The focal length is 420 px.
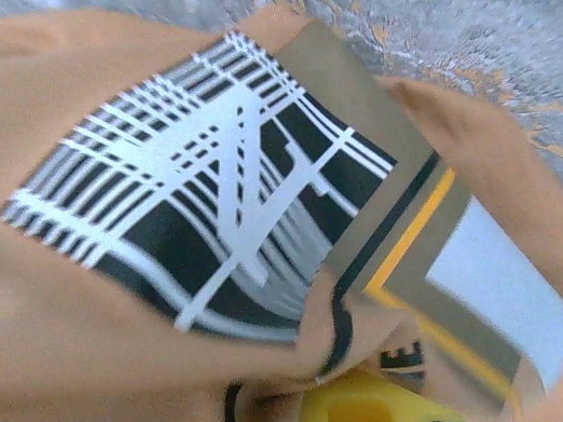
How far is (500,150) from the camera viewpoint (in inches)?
5.21

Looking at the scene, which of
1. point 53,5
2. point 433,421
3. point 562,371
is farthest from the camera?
point 53,5

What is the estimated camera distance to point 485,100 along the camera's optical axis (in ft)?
0.440

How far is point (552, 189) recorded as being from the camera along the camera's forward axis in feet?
0.425

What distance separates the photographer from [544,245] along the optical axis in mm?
130

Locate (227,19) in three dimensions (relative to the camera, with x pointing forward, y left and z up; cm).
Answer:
(16.1, 2.1, 7.2)

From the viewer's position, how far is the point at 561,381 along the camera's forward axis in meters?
0.124

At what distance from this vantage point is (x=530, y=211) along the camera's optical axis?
13.0 centimetres

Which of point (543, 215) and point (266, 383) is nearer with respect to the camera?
point (266, 383)

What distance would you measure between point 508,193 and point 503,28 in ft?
0.170

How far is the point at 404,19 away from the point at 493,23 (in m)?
0.027

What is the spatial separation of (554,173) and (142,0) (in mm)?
166

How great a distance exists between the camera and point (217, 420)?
7.1 centimetres

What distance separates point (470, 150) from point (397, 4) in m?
0.054

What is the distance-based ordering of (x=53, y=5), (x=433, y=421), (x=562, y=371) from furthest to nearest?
(x=53, y=5)
(x=562, y=371)
(x=433, y=421)

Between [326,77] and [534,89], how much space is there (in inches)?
2.60

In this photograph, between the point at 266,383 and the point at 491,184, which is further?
the point at 491,184

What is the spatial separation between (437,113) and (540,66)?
33mm

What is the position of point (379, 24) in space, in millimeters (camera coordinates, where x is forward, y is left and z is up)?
(143, -33, 63)

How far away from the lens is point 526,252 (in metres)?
0.131

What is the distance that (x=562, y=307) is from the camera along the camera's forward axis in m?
0.126

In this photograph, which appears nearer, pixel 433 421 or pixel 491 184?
pixel 433 421

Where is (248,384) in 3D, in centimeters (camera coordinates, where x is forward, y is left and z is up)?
(7.5, 0.6, -3.1)
